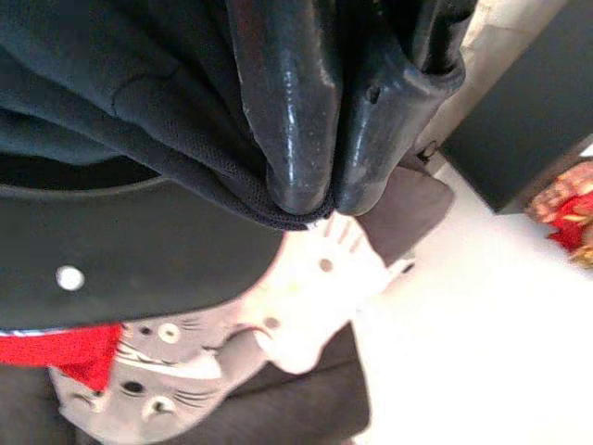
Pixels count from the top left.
Compare the depth of the spot at (x=223, y=365) and the spot at (x=122, y=75). Which is farther?
the spot at (x=223, y=365)

The spot at (x=162, y=147) to the spot at (x=122, y=75), how far? Answer in centimetres. A rough figure will do.
2 centimeters

From the viewpoint of this shot, is the dark fabric seen at (x=111, y=102) under 7 centimeters away? Answer yes or no.
no

Between the spot at (x=162, y=147) and the spot at (x=294, y=191), which is nearer the lens?
the spot at (x=294, y=191)

How far into the scene is the spot at (x=151, y=146), counting from the camera? Answer in centimetres. A rough figure will do.
10 centimeters

Distance of the spot at (x=294, y=191) relative to the dark fabric seen at (x=111, y=102)? Answer in centimetres. A rough figure will do.
6 centimeters

